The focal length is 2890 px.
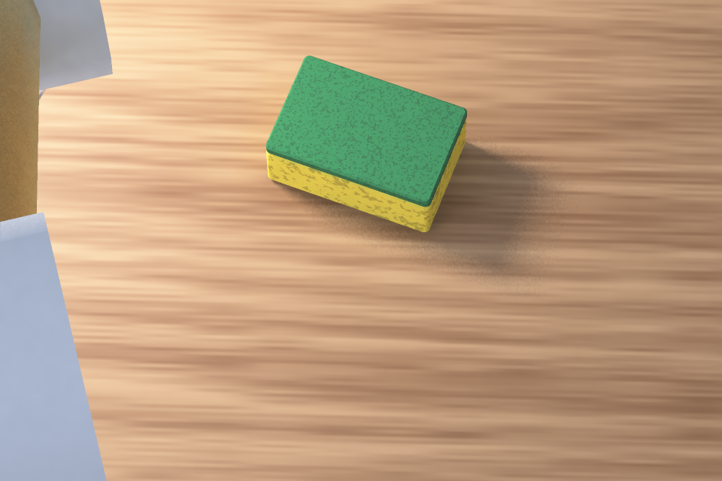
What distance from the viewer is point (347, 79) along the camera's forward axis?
1.459 metres

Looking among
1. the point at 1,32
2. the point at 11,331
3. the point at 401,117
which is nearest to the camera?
the point at 11,331

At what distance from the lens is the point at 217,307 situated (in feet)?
4.745

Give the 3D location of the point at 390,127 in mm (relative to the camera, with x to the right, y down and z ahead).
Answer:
(15, -57, 1447)

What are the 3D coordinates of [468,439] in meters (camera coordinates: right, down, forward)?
(0.052, 0.097, 1.417)

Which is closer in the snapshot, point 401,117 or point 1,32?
point 1,32

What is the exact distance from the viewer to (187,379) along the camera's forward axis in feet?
4.692

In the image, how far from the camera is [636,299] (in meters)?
1.448

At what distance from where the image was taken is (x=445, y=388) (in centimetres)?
142.8

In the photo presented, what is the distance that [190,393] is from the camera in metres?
1.427

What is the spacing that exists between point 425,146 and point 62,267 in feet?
0.631

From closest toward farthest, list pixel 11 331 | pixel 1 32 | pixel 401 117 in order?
pixel 11 331
pixel 1 32
pixel 401 117

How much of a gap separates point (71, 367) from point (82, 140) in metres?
0.765

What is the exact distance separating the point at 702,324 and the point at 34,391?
758 mm

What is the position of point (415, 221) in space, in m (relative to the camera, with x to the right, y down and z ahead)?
(0.027, -0.010, 1.453)

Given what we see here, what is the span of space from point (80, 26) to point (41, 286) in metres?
0.247

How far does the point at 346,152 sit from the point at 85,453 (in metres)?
0.720

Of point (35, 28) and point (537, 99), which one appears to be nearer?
point (35, 28)

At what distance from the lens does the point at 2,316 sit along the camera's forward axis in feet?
2.405

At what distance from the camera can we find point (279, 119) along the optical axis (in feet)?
4.755

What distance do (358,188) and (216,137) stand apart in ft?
0.290

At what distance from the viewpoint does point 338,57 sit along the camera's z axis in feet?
4.940
